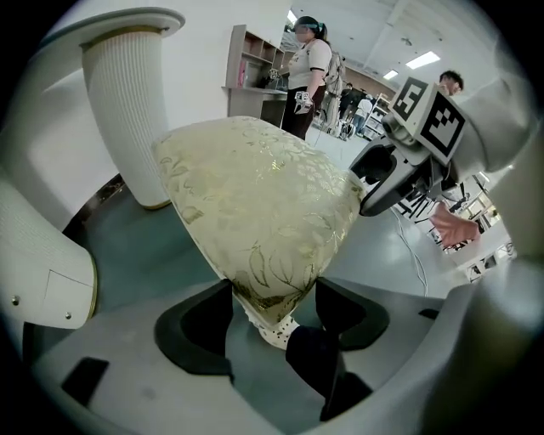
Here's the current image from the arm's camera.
<question>Straight-line distance, the cushion at 255,204 to the spot at pixel 182,188? Reply in plain English.</question>
<answer>That's roughly 7 centimeters.</answer>
<question>Please report the distance between the lens and the cushion at 255,204. Reply in plain English.</question>
<answer>Approximately 10 centimeters.</answer>
<question>From where this photo was taken, how far away is the spot at pixel 231,257? Reply in plain English.</question>
<answer>The depth is 8 centimeters.</answer>
<question>If you stretched a string from the spot at pixel 222,205 straight to the spot at pixel 289,150, how long would it be? Reply in plain English.</question>
<answer>Around 10 centimeters, point to point.</answer>
<question>Which sits closer to the camera, the spot at pixel 289,150 or the spot at pixel 247,196, in this frame? Reply in plain English.</question>
<answer>Should be the spot at pixel 247,196.</answer>
<question>What's the range from the camera to the spot at pixel 222,205? Reply in plain English.</question>
<answer>Roughly 10 centimeters.</answer>
